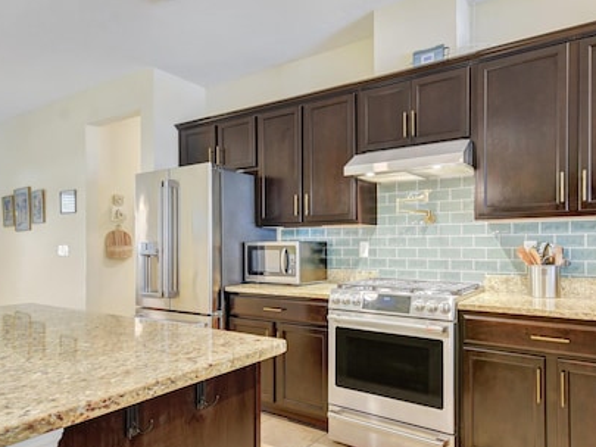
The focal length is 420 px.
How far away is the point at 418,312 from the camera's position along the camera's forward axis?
2195mm

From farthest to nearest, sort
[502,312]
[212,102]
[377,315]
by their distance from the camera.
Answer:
[212,102] → [377,315] → [502,312]

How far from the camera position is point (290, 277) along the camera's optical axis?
3.11 metres

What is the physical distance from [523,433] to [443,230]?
1326 mm

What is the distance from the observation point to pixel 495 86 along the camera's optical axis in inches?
92.1

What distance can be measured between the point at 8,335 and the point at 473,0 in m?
3.05

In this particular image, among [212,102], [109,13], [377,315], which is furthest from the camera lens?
[212,102]

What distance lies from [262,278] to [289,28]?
1.87 meters

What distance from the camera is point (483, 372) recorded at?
80.6 inches

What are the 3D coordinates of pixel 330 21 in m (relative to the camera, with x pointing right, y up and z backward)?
(0.24, 1.43, -3.04)

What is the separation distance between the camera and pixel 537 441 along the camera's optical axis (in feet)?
6.18

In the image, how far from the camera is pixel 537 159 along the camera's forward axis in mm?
2197

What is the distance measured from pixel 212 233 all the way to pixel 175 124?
55.9 inches

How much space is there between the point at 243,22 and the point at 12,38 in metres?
1.82

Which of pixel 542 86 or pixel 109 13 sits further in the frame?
pixel 109 13

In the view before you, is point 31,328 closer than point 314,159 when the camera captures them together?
Yes

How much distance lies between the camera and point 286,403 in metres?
2.83

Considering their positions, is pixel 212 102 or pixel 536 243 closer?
pixel 536 243

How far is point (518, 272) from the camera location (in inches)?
98.0

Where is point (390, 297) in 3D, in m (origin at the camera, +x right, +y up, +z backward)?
(0.53, -0.42, -2.33)

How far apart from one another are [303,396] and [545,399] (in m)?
1.46

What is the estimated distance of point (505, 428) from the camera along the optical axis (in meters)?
1.97

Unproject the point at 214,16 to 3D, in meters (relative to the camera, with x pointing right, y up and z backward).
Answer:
(-0.57, 1.43, -3.06)
